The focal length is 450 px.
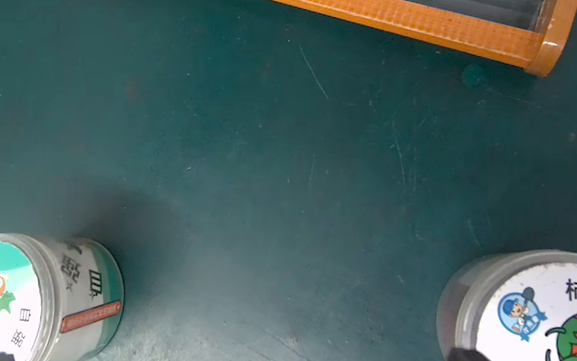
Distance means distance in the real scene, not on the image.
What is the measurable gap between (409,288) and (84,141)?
265mm

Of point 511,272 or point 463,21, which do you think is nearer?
point 511,272

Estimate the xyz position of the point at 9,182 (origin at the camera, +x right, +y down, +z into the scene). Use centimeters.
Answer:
(-24.1, 0.2, 36.0)

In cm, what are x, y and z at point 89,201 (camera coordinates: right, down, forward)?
(-16.1, 1.5, 34.6)

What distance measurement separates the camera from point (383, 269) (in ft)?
1.011

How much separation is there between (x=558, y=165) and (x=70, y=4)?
399 mm

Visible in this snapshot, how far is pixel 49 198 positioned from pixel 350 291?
24.6cm

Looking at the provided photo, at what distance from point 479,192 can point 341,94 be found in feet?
0.347

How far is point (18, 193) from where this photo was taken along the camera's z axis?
0.356 m

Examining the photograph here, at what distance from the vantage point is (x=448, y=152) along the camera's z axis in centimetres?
31.4

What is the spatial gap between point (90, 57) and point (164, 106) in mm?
88

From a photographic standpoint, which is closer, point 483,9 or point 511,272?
point 511,272

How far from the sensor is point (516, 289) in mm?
217

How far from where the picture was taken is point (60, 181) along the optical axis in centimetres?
35.3

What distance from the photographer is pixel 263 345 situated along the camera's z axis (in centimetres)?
31.2

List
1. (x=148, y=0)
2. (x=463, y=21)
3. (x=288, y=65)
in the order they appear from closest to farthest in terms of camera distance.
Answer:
1. (x=463, y=21)
2. (x=288, y=65)
3. (x=148, y=0)

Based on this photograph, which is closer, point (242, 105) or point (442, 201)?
point (442, 201)

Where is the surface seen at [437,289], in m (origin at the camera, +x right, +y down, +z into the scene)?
(0.089, 0.060, 0.302)

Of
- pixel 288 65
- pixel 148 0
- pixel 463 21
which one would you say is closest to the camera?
pixel 463 21

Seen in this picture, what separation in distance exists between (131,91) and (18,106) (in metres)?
0.114

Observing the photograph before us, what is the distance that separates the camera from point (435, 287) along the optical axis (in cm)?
30.3

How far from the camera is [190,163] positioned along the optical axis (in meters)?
0.339

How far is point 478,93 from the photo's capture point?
317 mm
